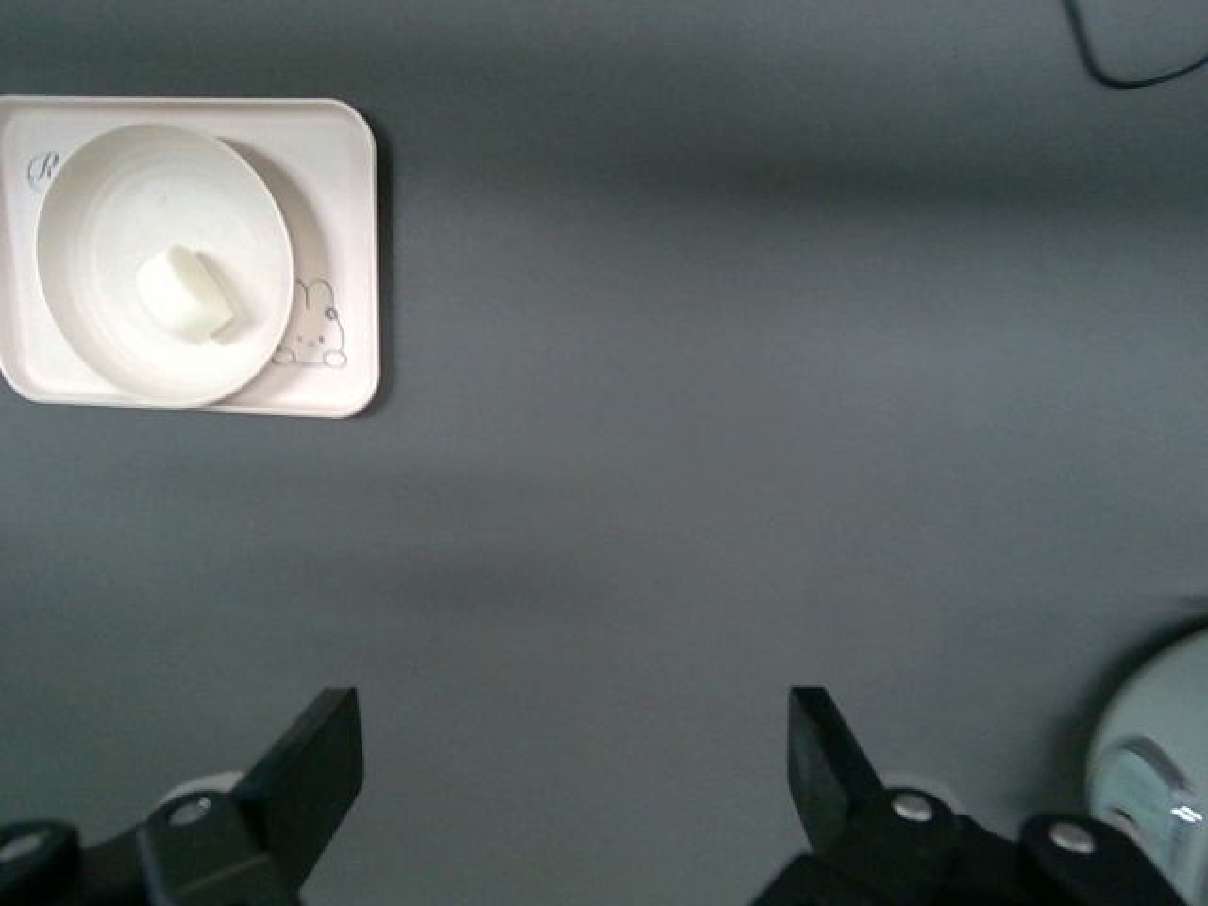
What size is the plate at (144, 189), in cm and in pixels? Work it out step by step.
True size ≈ 20.3 cm
Edges: (165, 125), (165, 404)
Size in pixels = 404 - 125 = 279 px
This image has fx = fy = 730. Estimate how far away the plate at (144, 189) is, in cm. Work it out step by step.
Distance from the camera = focal length * true size / size in pixels = 730 * 20.3 / 279 = 53.1 cm
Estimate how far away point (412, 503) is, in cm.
55.5
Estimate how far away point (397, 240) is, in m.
0.523
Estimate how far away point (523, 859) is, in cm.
59.9
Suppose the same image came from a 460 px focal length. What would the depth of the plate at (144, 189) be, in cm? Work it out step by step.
Distance from the camera = focal length * true size / size in pixels = 460 * 20.3 / 279 = 33.5 cm
